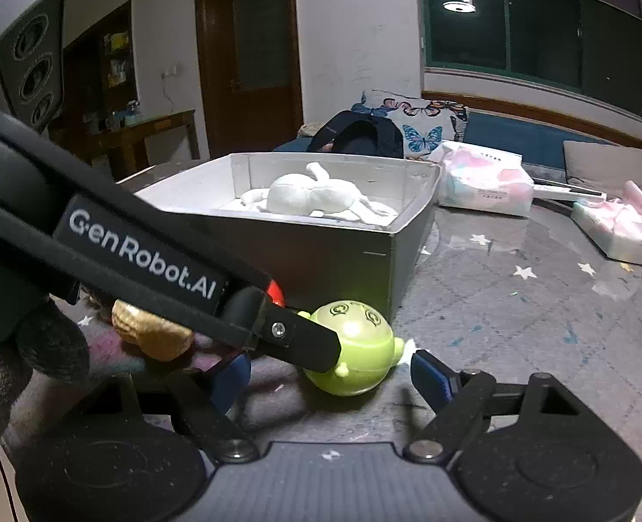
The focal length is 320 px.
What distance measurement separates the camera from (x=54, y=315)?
0.08 meters

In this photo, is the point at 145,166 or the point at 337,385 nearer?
the point at 337,385

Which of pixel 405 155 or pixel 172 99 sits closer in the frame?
pixel 405 155

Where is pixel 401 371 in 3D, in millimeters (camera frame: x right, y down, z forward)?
(48, 65, 179)

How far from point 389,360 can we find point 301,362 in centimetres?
4.4

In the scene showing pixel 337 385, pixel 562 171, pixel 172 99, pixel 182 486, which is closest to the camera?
pixel 182 486

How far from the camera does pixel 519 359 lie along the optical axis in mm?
174

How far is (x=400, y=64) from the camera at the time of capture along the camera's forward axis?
170.5 cm

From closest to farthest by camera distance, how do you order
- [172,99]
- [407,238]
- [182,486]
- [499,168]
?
[182,486] < [407,238] < [499,168] < [172,99]

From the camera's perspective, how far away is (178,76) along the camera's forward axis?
220.3cm

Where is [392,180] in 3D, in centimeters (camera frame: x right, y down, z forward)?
(7.9, -8.9, 34.4)

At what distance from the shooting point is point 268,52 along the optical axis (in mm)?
2092

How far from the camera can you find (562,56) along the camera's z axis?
1.66 metres

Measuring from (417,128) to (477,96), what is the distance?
845 millimetres

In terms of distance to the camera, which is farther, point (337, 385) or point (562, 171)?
point (562, 171)

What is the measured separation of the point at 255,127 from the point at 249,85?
1.180 ft

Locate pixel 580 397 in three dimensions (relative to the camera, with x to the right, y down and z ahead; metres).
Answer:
(0.159, 0.082, 0.137)

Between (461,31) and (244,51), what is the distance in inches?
68.16

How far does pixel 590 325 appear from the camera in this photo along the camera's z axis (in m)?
0.19

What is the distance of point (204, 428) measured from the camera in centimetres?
6.2

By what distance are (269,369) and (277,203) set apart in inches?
7.99

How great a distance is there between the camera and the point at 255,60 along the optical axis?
2166mm

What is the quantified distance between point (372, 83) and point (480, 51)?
1085 mm
